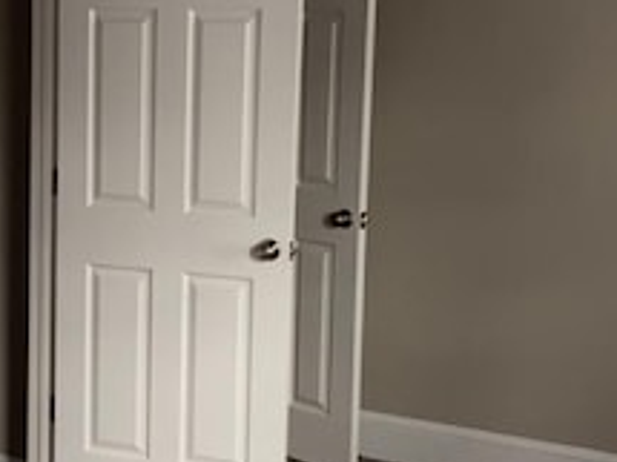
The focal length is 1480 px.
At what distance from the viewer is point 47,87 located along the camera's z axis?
4.43 metres

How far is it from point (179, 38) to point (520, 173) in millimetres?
1320

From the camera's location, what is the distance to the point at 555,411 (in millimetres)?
5015

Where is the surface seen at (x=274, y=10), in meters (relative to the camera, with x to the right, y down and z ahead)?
(-0.10, -0.61, 4.15)

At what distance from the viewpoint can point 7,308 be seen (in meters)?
4.87

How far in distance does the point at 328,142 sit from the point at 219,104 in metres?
0.82

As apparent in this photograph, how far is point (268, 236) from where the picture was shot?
4.23m

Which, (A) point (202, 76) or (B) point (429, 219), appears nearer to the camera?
(A) point (202, 76)

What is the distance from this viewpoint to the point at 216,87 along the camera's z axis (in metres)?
4.23

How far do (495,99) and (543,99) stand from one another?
0.16 meters

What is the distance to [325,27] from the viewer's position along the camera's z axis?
4917 mm

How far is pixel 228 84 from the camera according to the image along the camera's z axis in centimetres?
422

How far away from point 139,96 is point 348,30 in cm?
85

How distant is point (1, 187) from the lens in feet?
15.9

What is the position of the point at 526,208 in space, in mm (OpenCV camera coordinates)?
(693, -73, 4978)

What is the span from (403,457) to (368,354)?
38 cm

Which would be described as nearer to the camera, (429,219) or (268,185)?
(268,185)

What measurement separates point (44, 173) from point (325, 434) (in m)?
1.36

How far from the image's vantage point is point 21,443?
4.90 metres

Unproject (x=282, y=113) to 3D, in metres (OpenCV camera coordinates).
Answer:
(-0.07, -0.33, 4.17)
